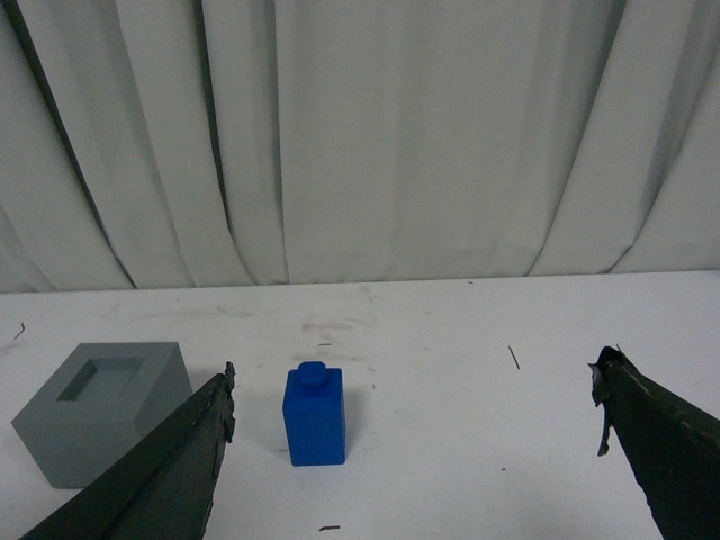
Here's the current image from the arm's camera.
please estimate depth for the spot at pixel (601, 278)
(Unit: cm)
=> 62.8 cm
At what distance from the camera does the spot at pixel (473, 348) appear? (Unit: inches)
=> 20.0 in
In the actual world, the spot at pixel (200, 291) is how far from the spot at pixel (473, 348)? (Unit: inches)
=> 14.7 in
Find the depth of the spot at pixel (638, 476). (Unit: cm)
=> 8.8 cm
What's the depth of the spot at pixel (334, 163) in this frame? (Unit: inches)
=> 20.1 in
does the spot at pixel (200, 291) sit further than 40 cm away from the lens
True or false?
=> true
